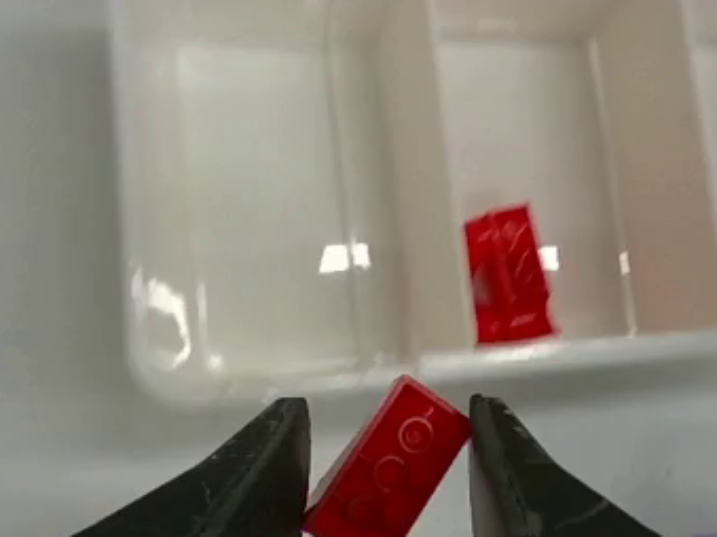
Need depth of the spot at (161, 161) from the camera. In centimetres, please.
27.7
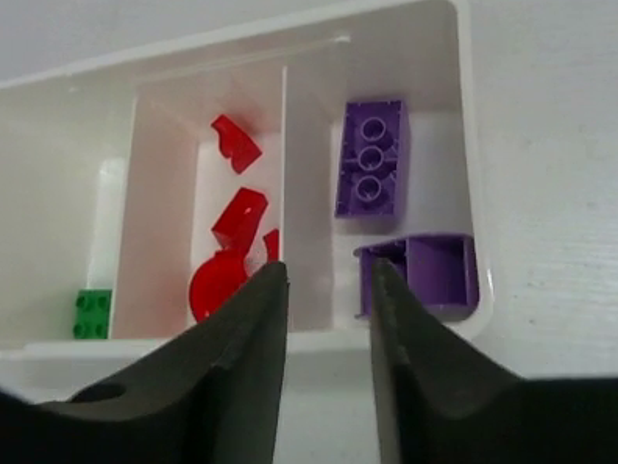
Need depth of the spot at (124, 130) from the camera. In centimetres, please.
36.6
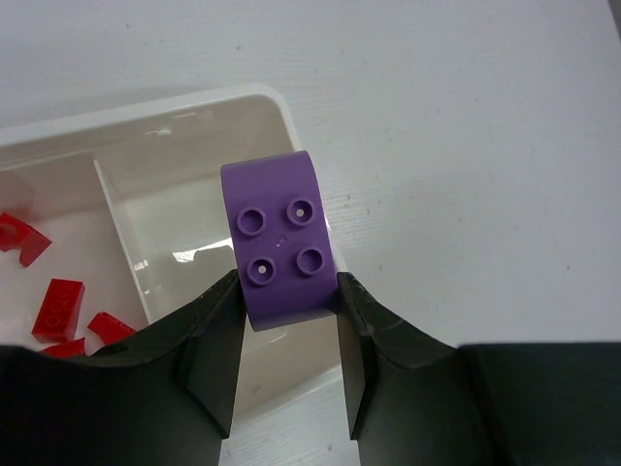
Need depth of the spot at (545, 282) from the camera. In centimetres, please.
33.8
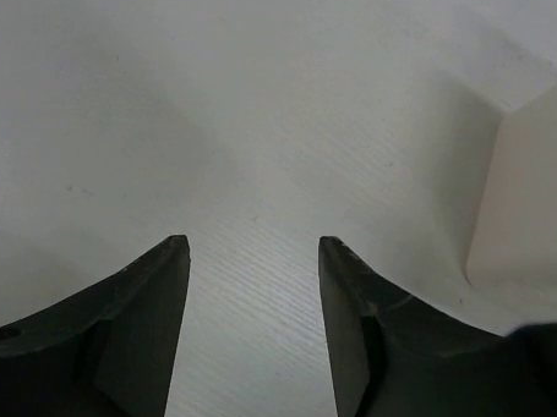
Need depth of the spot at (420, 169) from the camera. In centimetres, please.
29.5
